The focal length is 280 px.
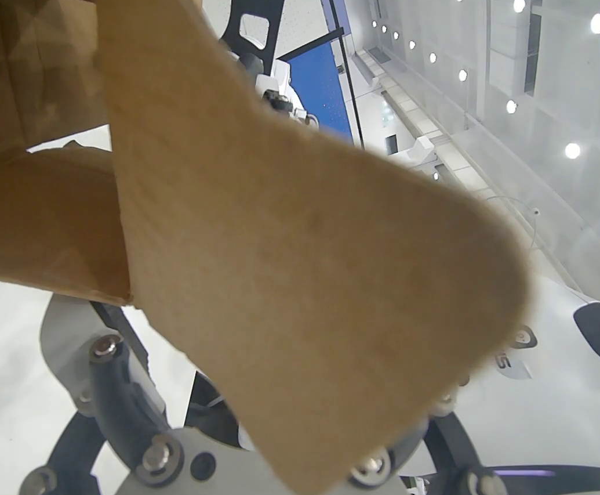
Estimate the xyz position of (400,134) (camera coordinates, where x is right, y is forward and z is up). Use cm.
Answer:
(195.6, 582.2, 219.8)

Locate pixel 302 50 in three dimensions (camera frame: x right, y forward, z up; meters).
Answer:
(0.025, 2.552, 1.735)

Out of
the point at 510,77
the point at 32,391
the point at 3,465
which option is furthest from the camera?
the point at 510,77

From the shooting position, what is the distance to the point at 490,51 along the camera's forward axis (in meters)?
4.298

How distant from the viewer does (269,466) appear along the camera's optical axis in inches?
2.09

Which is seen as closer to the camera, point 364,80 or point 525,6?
point 525,6

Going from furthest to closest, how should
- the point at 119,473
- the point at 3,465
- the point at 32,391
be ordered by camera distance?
the point at 119,473 > the point at 32,391 > the point at 3,465

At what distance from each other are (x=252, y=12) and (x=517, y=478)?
0.517m

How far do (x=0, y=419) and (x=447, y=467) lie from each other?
0.316 meters

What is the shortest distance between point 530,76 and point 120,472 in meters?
5.617

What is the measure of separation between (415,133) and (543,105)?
219.1 centimetres

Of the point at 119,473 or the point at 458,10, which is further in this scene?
the point at 458,10

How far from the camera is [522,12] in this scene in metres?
3.539

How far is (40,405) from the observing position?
0.209 m

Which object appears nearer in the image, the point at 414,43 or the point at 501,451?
the point at 501,451

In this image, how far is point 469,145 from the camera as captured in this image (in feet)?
16.968

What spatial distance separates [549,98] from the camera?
360.9 centimetres

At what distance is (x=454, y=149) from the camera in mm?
5375

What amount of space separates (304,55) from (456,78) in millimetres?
3714

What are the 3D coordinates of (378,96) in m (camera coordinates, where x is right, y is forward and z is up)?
(1.540, 5.861, 2.979)

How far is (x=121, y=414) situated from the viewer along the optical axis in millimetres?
54

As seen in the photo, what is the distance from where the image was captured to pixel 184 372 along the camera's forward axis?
1.403 ft

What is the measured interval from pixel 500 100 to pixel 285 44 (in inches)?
143.37
